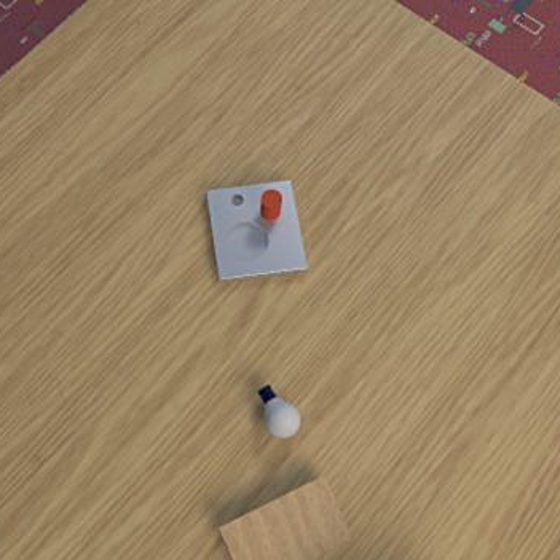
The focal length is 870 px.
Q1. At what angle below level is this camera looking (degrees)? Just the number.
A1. 67

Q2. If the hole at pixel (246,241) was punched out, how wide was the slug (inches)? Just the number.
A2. 1.7

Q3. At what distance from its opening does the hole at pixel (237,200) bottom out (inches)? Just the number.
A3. 0.3

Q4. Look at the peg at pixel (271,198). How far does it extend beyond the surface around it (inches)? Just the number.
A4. 1.0

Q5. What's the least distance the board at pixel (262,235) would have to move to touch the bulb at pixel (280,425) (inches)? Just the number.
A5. 4.3

